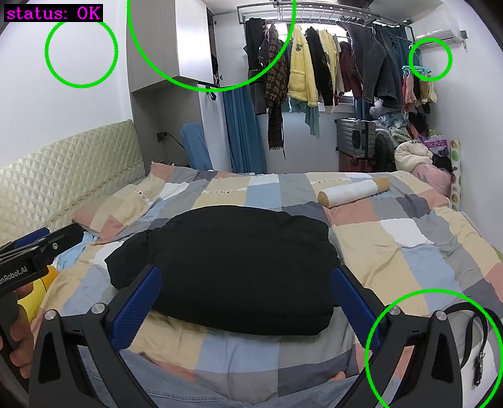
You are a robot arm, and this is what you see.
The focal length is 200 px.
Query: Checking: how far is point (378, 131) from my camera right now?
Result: Roughly 1.70 metres from the viewpoint.
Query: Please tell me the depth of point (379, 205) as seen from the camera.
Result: That's 0.72 metres.
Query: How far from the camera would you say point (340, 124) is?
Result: Point (340, 124) sits about 2.10 metres away.
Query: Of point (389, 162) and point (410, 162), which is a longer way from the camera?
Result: That would be point (389, 162).
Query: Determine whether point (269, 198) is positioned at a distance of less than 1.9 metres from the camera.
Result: Yes.
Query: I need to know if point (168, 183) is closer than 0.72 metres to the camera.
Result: No.
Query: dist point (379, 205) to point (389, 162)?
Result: Roughly 1.37 metres in a straight line.
